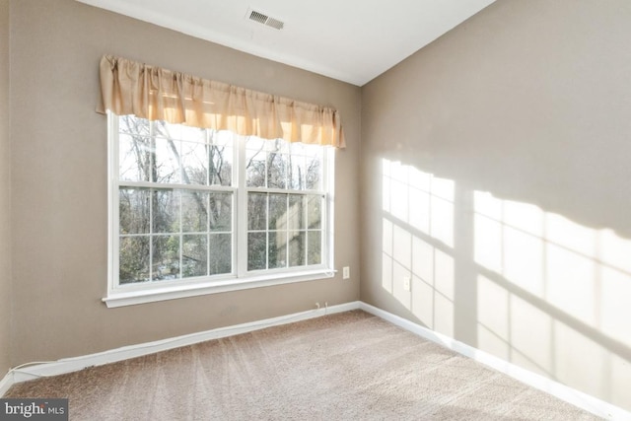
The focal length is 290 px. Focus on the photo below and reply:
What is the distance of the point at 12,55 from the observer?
6.19 ft

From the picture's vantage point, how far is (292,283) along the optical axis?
296cm

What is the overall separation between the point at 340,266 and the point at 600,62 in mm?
2570

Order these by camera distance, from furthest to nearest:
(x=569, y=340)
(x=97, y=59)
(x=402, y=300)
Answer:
(x=402, y=300), (x=97, y=59), (x=569, y=340)

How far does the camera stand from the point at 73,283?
80.7 inches

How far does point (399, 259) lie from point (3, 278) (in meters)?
2.98

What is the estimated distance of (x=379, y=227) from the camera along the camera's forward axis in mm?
3143

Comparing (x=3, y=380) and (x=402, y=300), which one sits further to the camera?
(x=402, y=300)

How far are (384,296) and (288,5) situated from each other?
2773mm

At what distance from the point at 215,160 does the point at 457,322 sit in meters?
2.51

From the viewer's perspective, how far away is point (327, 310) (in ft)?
10.4

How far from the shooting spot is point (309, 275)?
3045 mm

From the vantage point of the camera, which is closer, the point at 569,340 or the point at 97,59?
the point at 569,340

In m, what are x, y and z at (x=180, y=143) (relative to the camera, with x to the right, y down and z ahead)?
(-1.16, -0.58, 2.49)

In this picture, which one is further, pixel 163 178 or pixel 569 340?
pixel 163 178

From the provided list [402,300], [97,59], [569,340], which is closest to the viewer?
[569,340]

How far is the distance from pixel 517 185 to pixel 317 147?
6.22ft

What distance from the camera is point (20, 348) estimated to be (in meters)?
1.91

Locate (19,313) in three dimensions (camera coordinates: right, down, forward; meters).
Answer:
(-1.96, 0.68, 1.91)

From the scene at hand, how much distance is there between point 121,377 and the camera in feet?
6.47

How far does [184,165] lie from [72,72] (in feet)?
3.10

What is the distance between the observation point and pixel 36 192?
1.95 meters

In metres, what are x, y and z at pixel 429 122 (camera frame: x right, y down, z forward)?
(1.02, -0.79, 2.60)
